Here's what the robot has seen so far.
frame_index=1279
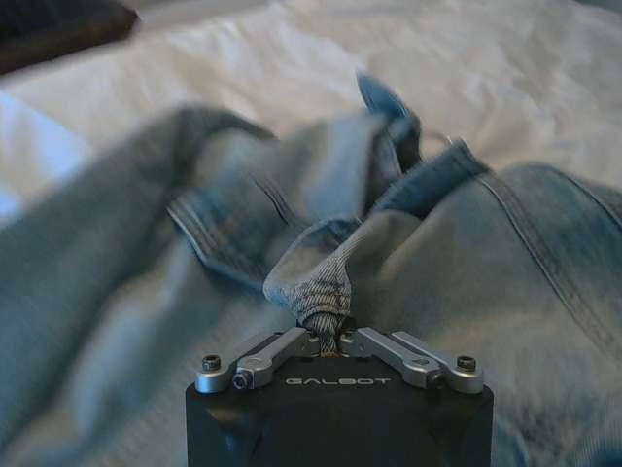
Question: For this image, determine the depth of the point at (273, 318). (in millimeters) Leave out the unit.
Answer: 249

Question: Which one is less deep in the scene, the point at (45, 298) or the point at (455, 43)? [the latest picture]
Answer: point at (45, 298)

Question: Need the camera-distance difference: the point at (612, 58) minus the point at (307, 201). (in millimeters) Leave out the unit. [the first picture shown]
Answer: 538

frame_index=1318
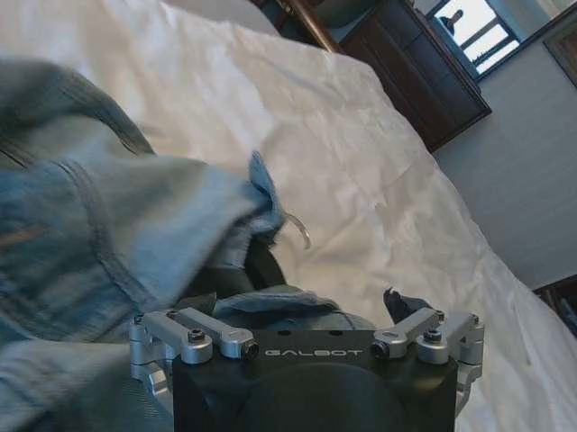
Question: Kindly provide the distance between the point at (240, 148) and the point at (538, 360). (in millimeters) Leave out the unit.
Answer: 947

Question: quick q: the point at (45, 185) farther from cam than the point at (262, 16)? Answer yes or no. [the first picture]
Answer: no

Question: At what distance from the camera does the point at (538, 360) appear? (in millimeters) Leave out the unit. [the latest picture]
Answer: 898

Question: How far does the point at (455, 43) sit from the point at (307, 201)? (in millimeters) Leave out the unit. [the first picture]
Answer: 614

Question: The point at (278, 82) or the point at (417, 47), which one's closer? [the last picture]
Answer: point at (278, 82)

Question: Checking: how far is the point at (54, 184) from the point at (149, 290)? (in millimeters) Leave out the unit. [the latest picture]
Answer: 90

